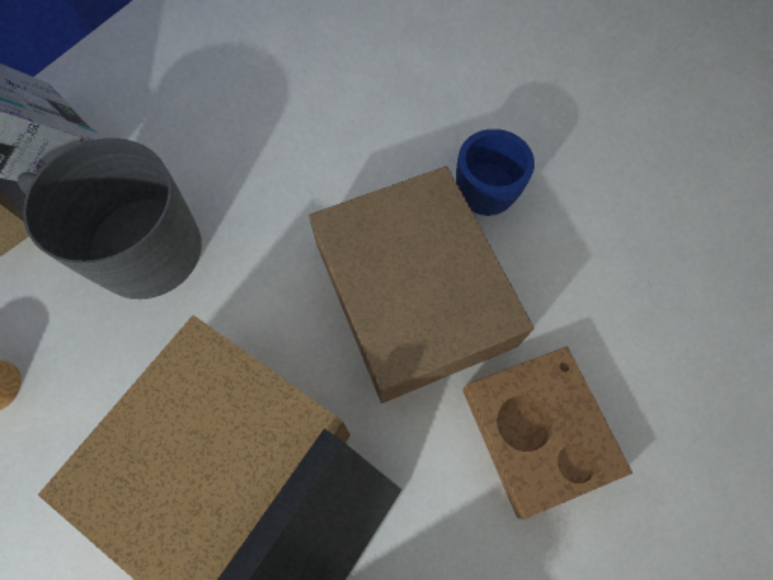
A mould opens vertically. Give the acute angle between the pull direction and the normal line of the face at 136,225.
Approximately 0°
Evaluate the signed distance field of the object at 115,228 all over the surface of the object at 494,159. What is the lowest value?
Approximately 7 inches
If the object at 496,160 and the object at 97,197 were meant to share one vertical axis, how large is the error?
Approximately 9 inches
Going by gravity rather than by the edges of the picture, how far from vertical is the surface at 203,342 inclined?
Approximately 90°
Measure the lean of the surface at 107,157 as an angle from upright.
Approximately 3°
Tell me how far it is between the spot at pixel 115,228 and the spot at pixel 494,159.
Approximately 10 inches
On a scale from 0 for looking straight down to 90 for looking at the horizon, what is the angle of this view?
Approximately 21°
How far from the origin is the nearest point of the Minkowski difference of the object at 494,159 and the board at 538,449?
Approximately 4 inches
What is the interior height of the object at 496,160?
Approximately 1 inch
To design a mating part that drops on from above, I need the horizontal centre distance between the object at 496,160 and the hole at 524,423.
Approximately 6 inches
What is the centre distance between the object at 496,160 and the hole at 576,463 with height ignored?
Approximately 7 inches
